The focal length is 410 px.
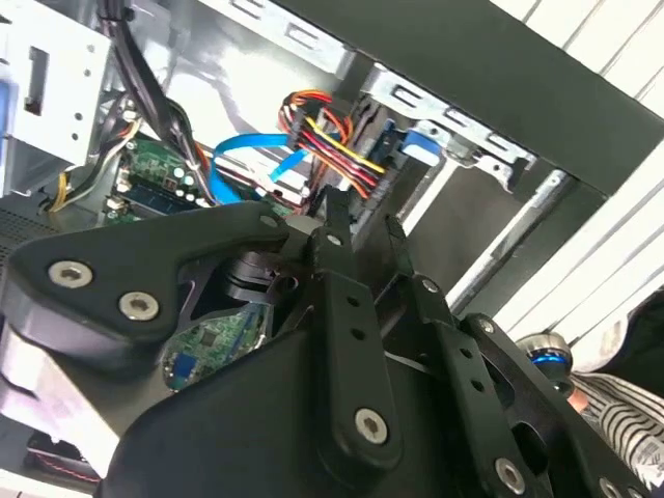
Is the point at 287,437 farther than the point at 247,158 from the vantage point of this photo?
No

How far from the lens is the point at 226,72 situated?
31.9 centimetres

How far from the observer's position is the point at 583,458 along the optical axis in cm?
8.0

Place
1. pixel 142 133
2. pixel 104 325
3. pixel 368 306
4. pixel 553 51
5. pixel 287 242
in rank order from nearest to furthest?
1. pixel 104 325
2. pixel 368 306
3. pixel 287 242
4. pixel 553 51
5. pixel 142 133

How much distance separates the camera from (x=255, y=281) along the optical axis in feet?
0.349

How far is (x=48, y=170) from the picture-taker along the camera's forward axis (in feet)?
0.745

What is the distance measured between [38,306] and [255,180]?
0.245 meters

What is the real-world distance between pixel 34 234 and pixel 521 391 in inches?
14.49

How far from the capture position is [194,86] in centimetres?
32.6

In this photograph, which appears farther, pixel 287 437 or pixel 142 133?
pixel 142 133

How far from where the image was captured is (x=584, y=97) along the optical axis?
0.525 ft

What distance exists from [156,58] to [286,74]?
9.9cm

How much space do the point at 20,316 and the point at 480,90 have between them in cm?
16.1

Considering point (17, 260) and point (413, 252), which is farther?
point (413, 252)

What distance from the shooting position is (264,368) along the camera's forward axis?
0.072 metres

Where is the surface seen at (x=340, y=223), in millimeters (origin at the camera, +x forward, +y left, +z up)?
(129, -3, 7)

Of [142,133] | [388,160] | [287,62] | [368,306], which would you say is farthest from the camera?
[142,133]

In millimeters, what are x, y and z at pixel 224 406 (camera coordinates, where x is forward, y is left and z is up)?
(63, 16, -24)

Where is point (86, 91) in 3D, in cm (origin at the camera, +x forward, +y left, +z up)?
(17.2, 10.3, 6.6)

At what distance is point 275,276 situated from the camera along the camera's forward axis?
10.8 cm

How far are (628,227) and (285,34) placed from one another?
0.389 meters

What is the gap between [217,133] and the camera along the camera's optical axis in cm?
34.6

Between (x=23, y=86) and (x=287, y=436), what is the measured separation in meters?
0.190
